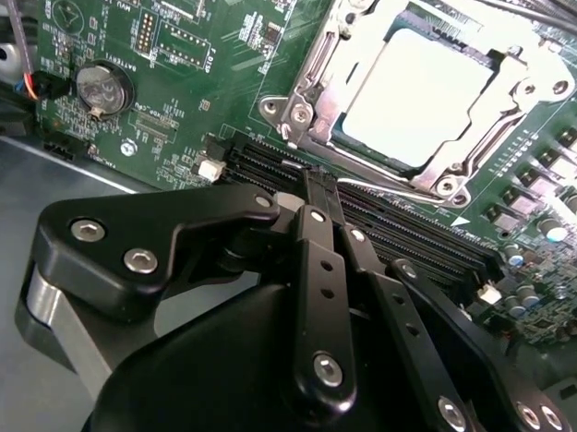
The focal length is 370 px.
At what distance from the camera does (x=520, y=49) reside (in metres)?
0.126

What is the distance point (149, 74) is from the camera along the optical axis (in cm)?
14.8

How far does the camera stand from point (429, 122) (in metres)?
0.140

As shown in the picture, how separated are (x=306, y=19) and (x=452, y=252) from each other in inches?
5.02

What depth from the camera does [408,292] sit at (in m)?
0.110

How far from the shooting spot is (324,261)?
0.095 meters

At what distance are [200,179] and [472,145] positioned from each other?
119 mm

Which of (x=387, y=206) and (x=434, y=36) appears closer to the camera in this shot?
(x=434, y=36)

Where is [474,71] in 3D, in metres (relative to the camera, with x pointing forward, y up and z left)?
(0.128, 0.051, -0.066)

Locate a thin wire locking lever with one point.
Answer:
(390, 191)

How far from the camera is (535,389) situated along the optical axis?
0.285 ft

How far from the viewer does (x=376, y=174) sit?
161 mm

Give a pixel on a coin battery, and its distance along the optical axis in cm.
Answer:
(101, 86), 14.7 cm

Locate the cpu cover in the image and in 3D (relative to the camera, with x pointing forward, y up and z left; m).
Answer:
(317, 73), at (0.135, 0.053, -0.011)

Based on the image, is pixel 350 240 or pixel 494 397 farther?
pixel 350 240

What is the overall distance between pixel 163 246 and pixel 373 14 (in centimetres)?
10.2

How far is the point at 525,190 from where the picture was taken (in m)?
0.158

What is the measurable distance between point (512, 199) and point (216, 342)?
0.145 m

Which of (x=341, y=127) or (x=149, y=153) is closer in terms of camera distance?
(x=341, y=127)

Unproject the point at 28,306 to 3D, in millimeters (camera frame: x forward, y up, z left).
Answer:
(76, -19, 55)
